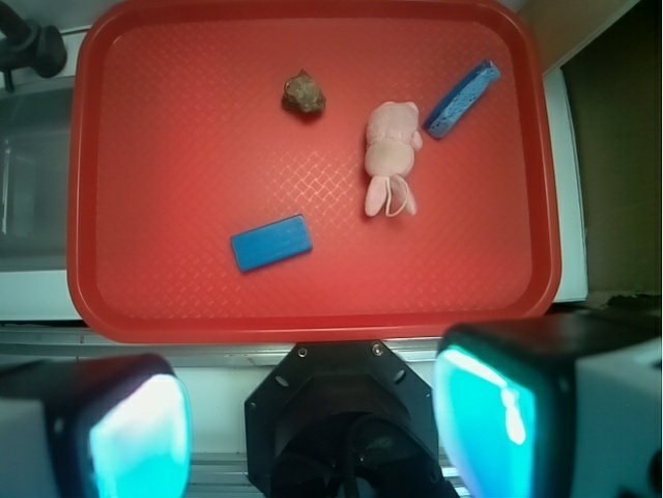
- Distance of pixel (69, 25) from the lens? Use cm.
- 29.5 centimetres
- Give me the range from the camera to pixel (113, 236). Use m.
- 0.282 metres
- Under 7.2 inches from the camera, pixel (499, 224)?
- no
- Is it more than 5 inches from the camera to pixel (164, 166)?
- yes
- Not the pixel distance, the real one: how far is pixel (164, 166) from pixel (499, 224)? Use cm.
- 29.3 centimetres
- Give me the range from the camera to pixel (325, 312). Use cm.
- 28.3 centimetres
